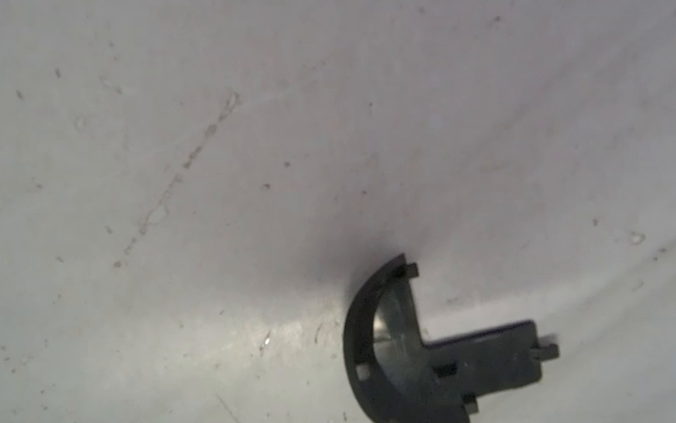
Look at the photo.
How far off is pixel (x=409, y=292) from whoever took this picture? Measure in cm.
11.8 cm
How far off is pixel (x=118, y=288) from whoever took this picture? Measure in cm.
11.8 cm
How far off is pixel (x=140, y=21) from whoever took this picture? Measure in cm.
9.8 cm
